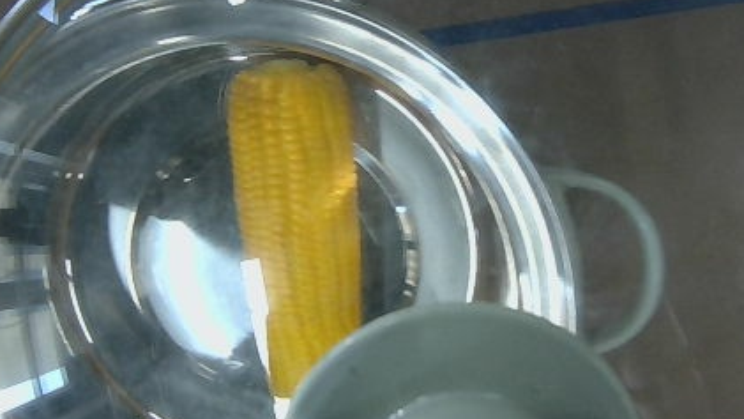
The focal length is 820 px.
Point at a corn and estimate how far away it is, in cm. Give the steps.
Location: (287, 106)
Opposite edges: (241, 232), (357, 221)
Size in pixels = √((357 - 241)² + (232 - 221)²) = 117 px
True size ≈ 4.1 cm
Depth = focal length · true size / size in pixels = 820 · 4.1 / 117 = 28.7 cm
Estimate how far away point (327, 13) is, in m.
0.24
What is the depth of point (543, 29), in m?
0.41
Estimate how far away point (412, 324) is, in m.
0.15
